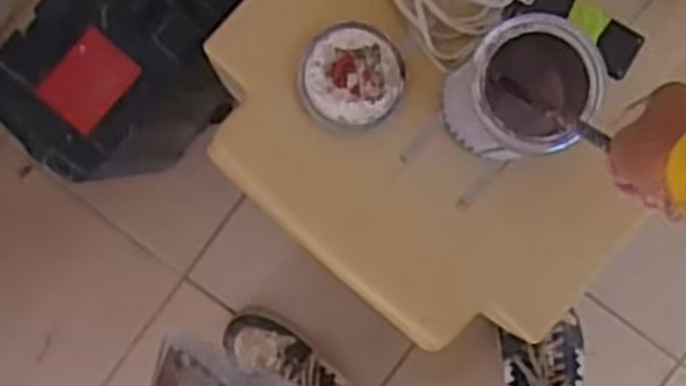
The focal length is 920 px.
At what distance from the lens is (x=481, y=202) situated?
2.672ft

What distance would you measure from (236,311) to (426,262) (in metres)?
0.544

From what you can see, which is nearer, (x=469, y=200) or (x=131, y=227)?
(x=469, y=200)

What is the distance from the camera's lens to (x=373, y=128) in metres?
0.821

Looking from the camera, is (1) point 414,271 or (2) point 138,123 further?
(2) point 138,123

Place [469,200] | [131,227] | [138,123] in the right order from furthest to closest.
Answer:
[131,227], [138,123], [469,200]

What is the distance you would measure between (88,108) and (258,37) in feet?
0.605

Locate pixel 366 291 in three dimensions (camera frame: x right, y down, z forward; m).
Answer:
(0.021, 0.088, 0.823)

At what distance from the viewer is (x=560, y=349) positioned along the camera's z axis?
121.5cm

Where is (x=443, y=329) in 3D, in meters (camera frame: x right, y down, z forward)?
(0.090, 0.122, 0.822)

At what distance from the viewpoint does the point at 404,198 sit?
815 mm

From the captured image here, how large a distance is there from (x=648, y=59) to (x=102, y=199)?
0.768 meters

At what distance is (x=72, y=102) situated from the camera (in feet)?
2.867

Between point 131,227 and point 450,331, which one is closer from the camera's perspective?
point 450,331

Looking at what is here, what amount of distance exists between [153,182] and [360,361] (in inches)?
14.95

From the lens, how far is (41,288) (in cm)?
130.3

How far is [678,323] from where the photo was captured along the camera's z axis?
1.270 metres

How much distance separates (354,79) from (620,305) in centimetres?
63.7

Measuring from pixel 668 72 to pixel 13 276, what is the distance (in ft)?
3.012

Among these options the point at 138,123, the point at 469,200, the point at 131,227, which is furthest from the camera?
the point at 131,227

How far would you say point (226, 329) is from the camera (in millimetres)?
1278

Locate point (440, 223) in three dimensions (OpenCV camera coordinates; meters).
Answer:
(0.086, 0.027, 0.812)

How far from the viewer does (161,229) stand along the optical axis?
1294 millimetres
